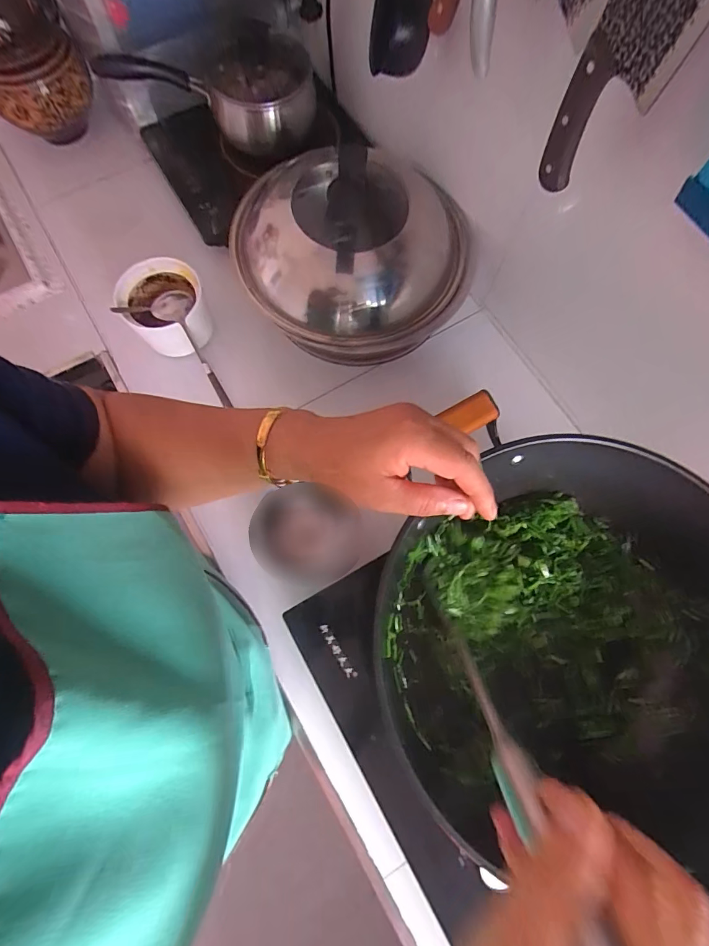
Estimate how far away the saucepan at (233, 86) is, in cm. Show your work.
Endpoints: (93, 56), (284, 158)
Actual size ~ 37.6 cm
Size in pixels = sqrt((284 - 93)**2 + (158 - 56)**2) = 217 px
Focal length ~ 430 px
Distance = focal length * actual size / size in pixels = 430 * 37.6 / 217 = 74.5 cm
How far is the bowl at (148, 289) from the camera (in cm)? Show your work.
Endpoints: (164, 256), (164, 356)
Actual size ~ 15.8 cm
Size in pixels = 356 - 256 = 100 px
Distance = focal length * actual size / size in pixels = 430 * 15.8 / 100 = 67.9 cm
